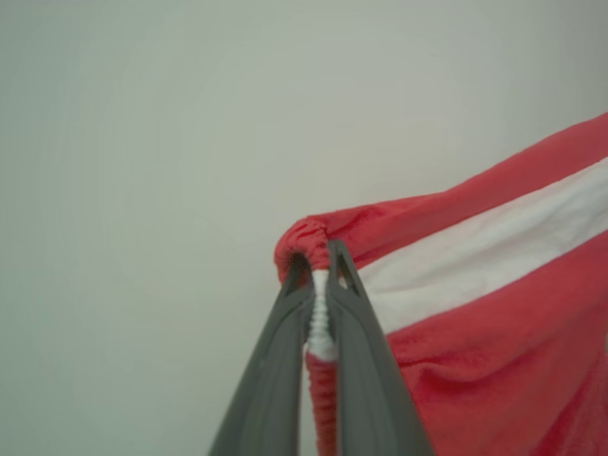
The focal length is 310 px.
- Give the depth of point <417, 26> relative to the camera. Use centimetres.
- 37.5 centimetres.
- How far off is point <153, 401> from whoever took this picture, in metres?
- Somewhere near 0.268 metres.
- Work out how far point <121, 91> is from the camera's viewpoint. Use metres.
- 0.270 metres, roughly.
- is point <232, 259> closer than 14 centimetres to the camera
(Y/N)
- N
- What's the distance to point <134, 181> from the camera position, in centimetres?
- Depth: 23.3 centimetres.
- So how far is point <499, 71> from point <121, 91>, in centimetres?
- 48.1 centimetres
